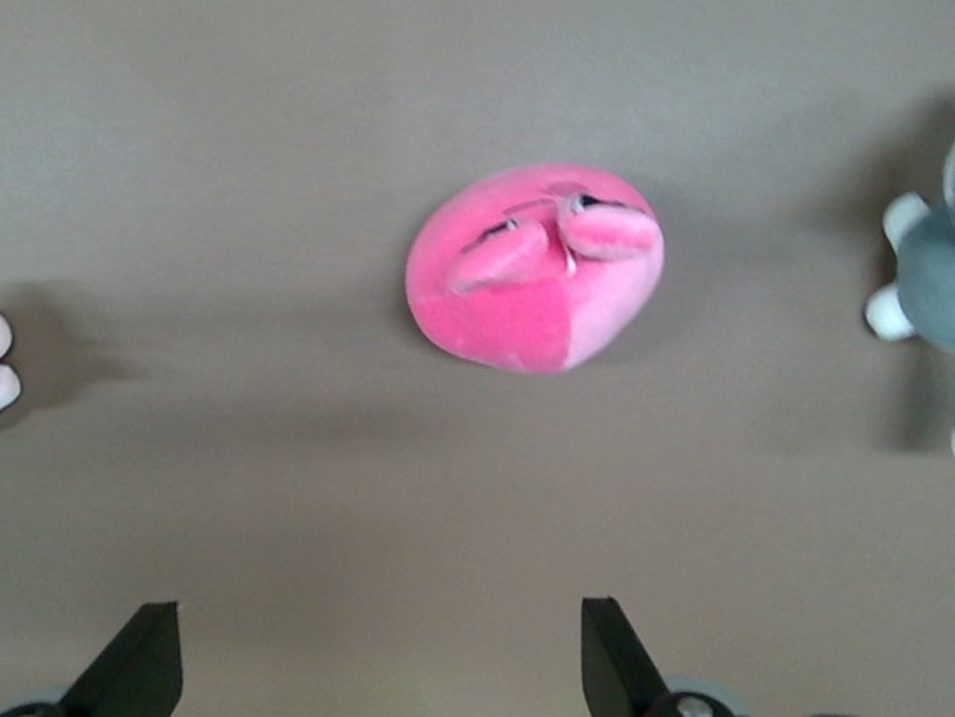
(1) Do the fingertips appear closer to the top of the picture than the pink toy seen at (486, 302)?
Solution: No.
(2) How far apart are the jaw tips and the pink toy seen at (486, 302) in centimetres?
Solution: Roughly 31.2 centimeters.
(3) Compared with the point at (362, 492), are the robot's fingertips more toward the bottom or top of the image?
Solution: Bottom.
